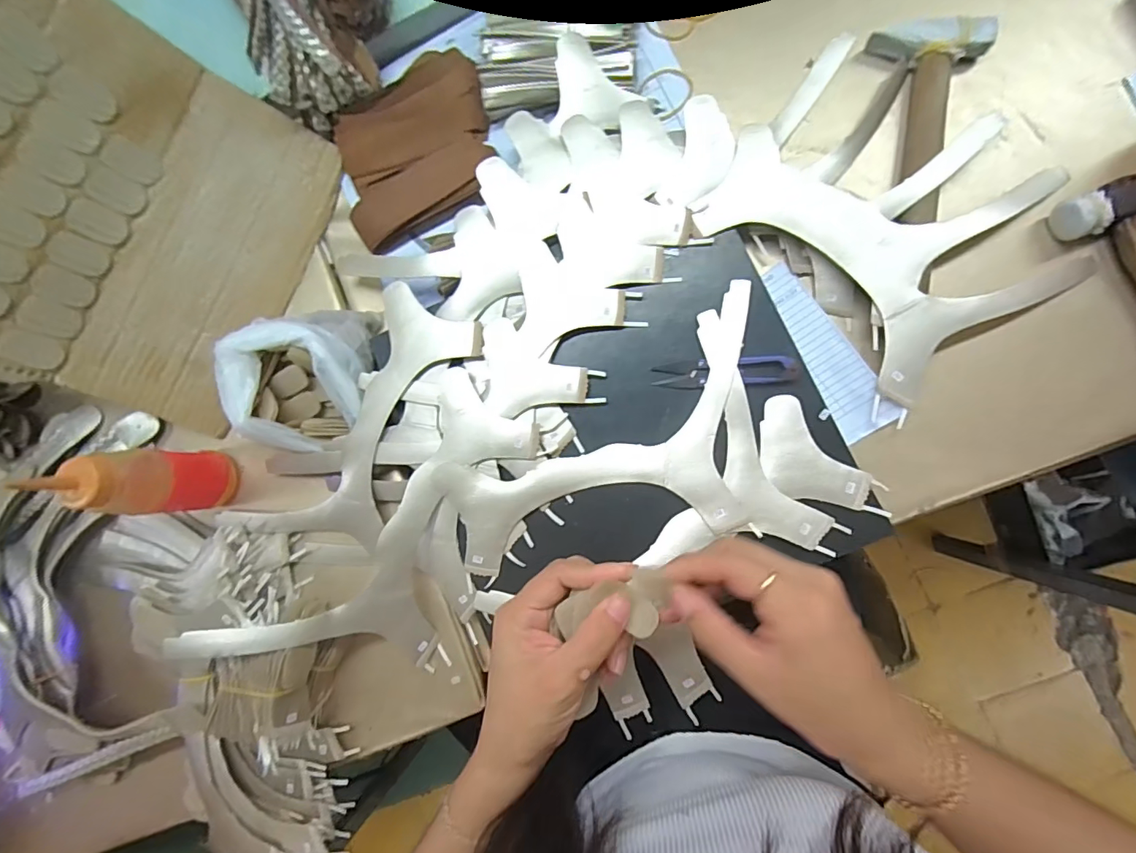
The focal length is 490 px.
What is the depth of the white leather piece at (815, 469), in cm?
35.2
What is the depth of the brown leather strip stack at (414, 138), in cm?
42.3
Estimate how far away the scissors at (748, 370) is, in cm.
35.9
